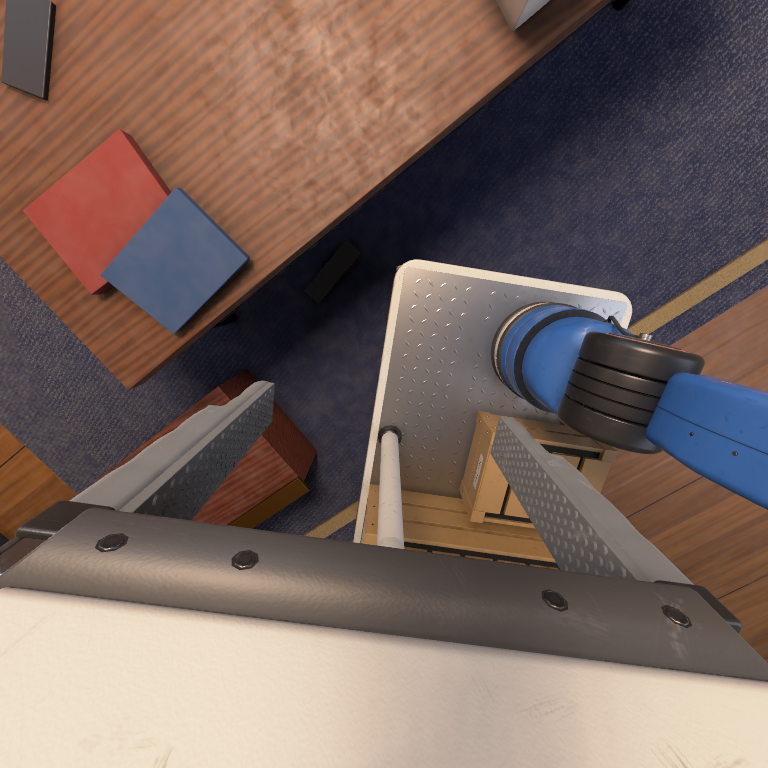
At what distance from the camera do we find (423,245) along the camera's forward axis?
1018 mm

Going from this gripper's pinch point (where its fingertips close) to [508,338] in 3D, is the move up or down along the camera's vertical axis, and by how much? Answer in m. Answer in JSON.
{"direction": "up", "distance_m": 0.111}

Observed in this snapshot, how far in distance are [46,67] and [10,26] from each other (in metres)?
0.065

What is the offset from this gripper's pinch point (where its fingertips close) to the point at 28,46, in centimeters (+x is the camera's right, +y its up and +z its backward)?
(-54.1, 53.3, -33.7)

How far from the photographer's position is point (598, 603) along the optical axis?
6.9cm

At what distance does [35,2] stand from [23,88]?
117 mm

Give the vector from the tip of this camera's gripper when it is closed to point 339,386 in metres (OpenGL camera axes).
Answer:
(-0.142, 0.012, -0.929)

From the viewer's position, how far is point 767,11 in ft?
2.824

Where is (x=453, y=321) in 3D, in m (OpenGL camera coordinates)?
(0.157, 0.141, -0.808)

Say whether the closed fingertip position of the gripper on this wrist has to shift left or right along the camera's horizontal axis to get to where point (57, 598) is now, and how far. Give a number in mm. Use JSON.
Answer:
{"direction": "left", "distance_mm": 49}

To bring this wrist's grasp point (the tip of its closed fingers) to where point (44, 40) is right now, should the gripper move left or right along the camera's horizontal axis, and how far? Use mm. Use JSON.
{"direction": "left", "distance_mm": 514}

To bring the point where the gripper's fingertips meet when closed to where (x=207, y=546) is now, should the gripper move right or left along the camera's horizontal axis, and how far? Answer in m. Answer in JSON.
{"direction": "left", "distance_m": 0.034}

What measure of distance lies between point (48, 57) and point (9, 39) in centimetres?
5.6

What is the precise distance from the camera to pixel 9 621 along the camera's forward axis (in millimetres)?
49

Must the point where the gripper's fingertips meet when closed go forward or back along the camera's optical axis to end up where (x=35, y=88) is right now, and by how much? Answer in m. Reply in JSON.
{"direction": "forward", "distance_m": 0.352}

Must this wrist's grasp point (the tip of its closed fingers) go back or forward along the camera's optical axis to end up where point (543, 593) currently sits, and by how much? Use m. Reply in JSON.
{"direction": "back", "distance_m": 0.138}

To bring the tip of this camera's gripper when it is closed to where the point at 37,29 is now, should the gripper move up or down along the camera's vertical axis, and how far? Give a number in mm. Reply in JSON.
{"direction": "up", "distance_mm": 552}

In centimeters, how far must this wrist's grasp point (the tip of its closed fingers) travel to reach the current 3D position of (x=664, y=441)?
38.1

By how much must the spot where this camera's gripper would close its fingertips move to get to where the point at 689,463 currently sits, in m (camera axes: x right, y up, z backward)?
(0.321, -0.064, -0.170)

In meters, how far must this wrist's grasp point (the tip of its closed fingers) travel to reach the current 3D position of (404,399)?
0.655
